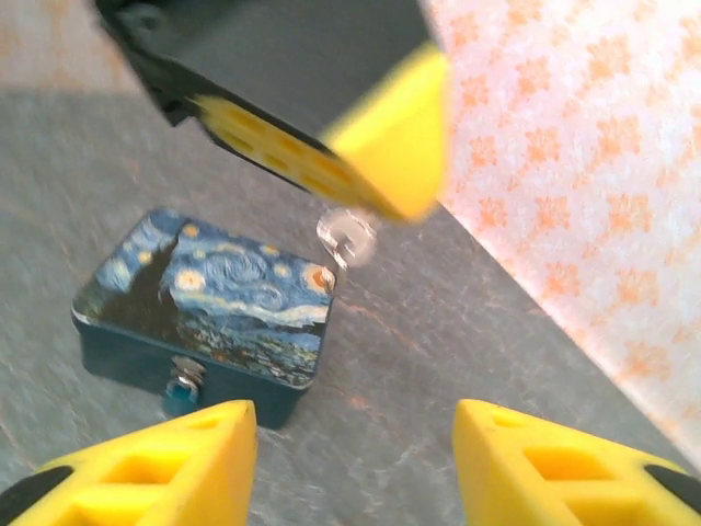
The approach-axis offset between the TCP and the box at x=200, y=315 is 0.195 m.
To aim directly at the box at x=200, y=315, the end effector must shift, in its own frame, down.
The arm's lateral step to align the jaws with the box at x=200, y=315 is 0.113 m to the left.
